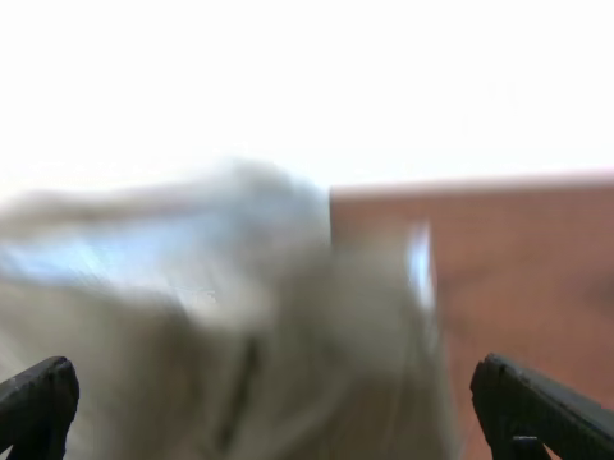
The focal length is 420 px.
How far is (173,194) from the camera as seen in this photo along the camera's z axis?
30.9cm

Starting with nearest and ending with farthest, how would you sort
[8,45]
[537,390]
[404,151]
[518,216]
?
[537,390] → [8,45] → [404,151] → [518,216]

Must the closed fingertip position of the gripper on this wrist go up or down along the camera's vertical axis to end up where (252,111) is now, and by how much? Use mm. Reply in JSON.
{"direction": "up", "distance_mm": 107}

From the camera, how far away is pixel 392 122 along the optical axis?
0.270 meters

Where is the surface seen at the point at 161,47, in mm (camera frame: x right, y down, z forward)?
(-79, -99, 220)

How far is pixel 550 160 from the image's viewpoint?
308mm

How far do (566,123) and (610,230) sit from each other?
0.289 ft

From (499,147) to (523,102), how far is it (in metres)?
0.036

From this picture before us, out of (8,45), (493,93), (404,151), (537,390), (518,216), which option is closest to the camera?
(537,390)

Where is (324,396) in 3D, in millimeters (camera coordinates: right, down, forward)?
(9, 93, 231)

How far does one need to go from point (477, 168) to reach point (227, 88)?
186mm

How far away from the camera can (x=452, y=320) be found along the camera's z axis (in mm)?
263

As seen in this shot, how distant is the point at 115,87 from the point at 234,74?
7.1cm

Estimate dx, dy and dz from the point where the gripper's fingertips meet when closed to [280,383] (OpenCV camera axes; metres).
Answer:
(-0.007, 0.053, 0.139)

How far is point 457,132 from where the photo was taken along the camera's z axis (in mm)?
281

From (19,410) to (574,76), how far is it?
0.999ft

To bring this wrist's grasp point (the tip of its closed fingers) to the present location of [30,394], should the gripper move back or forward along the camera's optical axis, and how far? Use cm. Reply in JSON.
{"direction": "back", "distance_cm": 2.1}

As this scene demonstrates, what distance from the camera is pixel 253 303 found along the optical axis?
0.265 metres

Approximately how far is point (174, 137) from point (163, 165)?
0.028 metres

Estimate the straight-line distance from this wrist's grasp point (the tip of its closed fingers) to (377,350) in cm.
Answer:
16.6

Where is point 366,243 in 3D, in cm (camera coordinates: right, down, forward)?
(4.1, 0.9, 29.8)

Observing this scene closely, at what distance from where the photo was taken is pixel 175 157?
11.04 inches

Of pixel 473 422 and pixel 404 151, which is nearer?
pixel 473 422

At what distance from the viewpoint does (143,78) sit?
232mm

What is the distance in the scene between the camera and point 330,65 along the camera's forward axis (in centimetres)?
23.7

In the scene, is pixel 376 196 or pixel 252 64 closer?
pixel 252 64

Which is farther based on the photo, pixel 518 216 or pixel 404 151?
pixel 518 216
